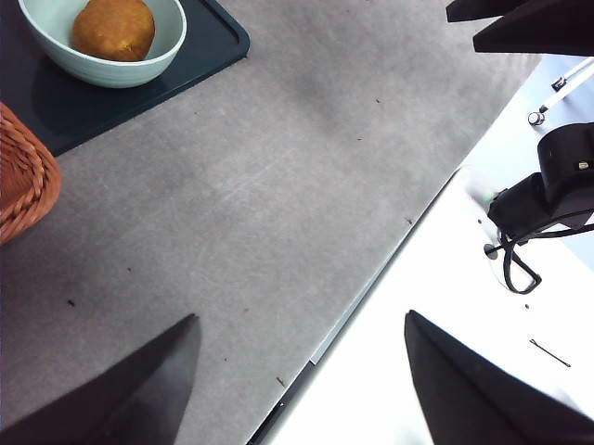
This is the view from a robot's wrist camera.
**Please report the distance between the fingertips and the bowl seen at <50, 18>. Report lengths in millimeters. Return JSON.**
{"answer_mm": 364}

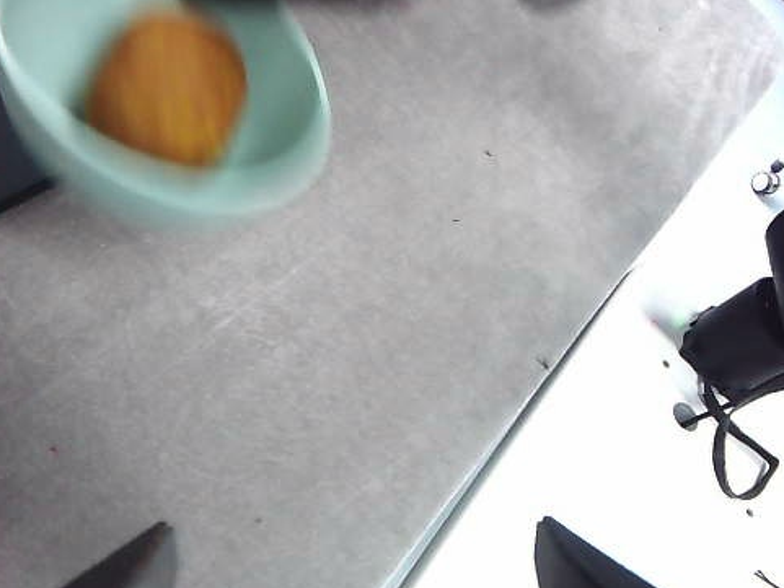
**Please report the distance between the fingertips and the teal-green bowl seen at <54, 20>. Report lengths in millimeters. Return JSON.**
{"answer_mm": 255}

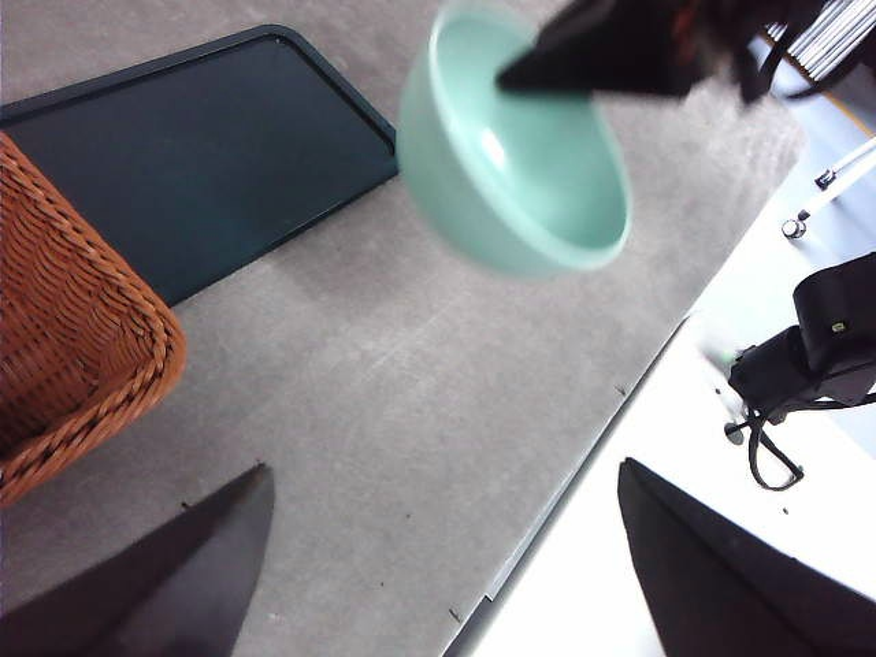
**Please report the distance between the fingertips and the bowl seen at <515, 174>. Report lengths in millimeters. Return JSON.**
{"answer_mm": 279}

